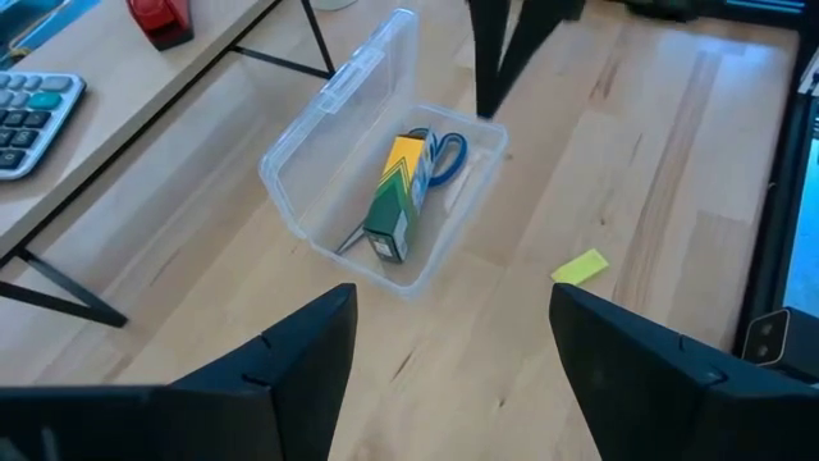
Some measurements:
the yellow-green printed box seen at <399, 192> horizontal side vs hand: left
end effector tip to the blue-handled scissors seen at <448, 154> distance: 0.389 metres
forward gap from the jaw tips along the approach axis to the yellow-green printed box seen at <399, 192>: 0.261 metres
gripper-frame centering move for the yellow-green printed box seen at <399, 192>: left 0.023 metres, down 0.034 metres
